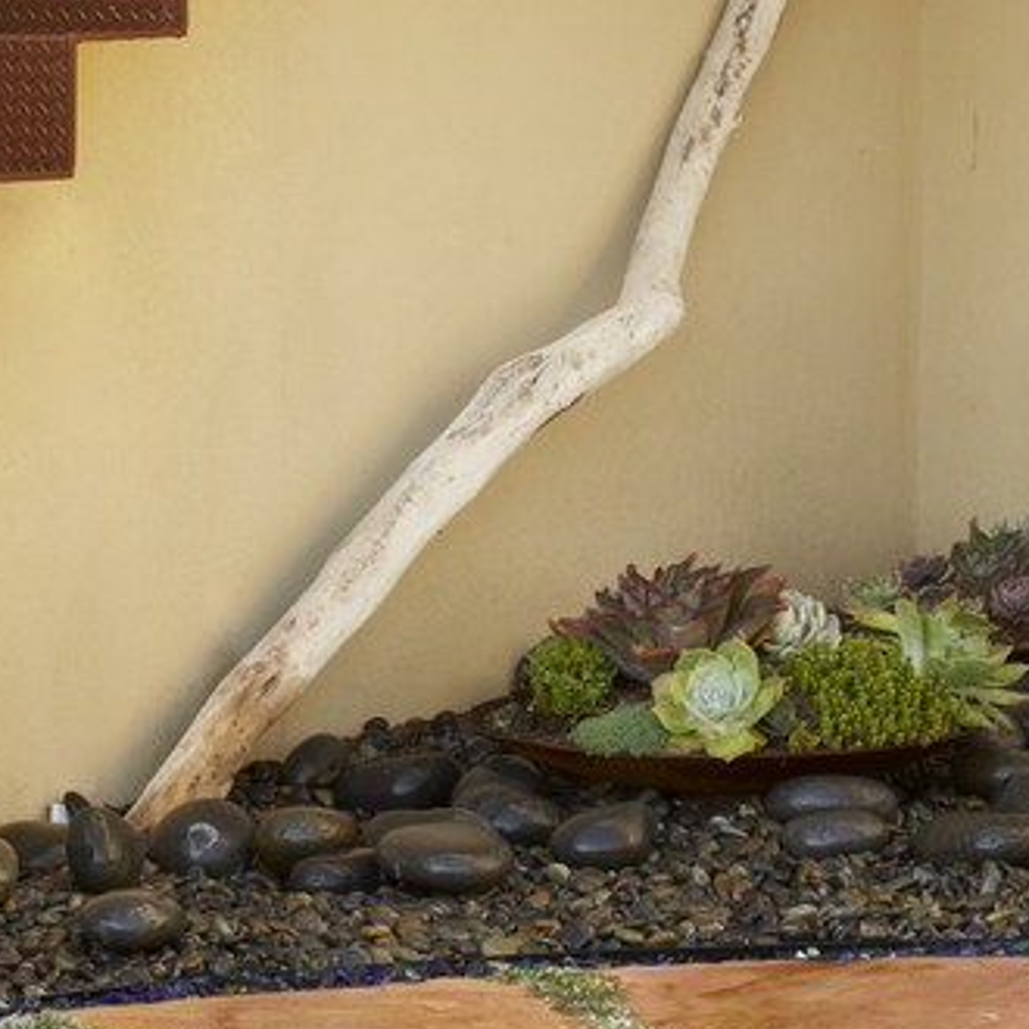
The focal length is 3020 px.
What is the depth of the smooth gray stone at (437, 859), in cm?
474.2
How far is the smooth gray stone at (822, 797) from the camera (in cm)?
507.4
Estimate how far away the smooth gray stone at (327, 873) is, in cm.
479.3
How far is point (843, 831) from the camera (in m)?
4.914
